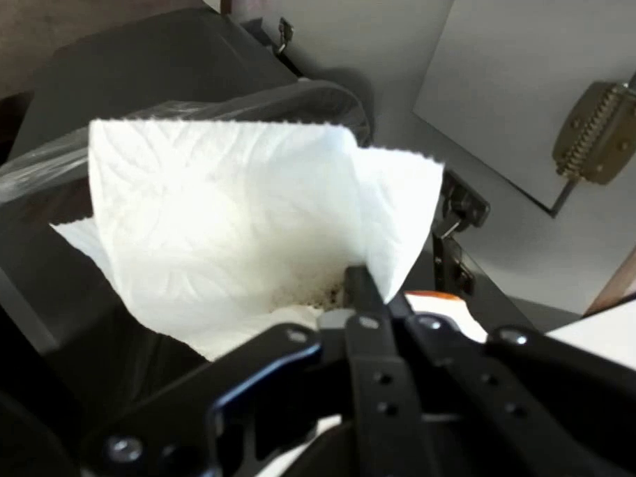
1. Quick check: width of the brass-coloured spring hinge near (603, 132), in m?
~0.042 m
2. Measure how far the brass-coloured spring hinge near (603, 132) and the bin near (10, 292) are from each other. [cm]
~50.1 cm
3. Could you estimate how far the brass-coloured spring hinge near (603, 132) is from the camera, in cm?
~27.7 cm
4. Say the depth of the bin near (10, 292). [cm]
~50.1 cm
